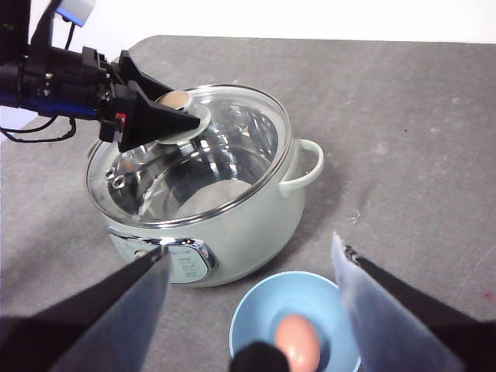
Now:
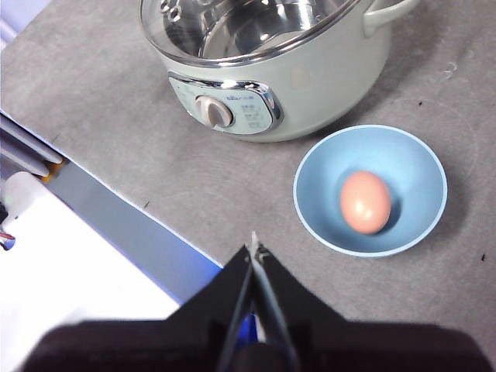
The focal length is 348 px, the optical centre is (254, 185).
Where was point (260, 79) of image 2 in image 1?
[195, 236]
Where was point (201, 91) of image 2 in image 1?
[139, 247]
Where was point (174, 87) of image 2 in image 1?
[114, 242]
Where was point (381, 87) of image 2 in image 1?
[302, 231]
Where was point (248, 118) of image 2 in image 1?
[185, 268]
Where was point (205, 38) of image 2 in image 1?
[144, 195]
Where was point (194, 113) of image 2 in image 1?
hidden
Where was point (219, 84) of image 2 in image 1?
[158, 241]
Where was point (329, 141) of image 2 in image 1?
[261, 287]
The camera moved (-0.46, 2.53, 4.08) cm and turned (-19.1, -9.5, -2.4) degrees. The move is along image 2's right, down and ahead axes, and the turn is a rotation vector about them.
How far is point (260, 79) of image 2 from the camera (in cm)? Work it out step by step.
In image 1: (195, 236)
Lens distortion: small
Without the rotation = (195, 236) rotated by (19.1, 9.5, 2.4) degrees = (254, 117)
Shift in y = 117 − 79 = 38 px
Pixels from centre = 117 − 185 = -68 px
Depth = (focal length × move down − pixels from centre × move ahead) / shift = (348 × 2.53 − (-68) × 4.08) / 38 = (880.44 − (-277.44)) / 38 = 1157.88 / 38 = 30.5 cm
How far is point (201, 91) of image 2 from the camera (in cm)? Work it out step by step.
In image 1: (139, 247)
Lens distortion: small
Without the rotation = (139, 247) rotated by (19.1, 9.5, 2.4) degrees = (201, 126)
Shift in y = 126 − 91 = 35 px
Pixels from centre = 126 − 185 = -59 px
Depth = (focal length × move down − pixels from centre × move ahead) / shift = (348 × 2.53 − (-59) × 4.08) / 35 = (880.44 − (-240.72)) / 35 = 1121.16 / 35 = 32.0 cm
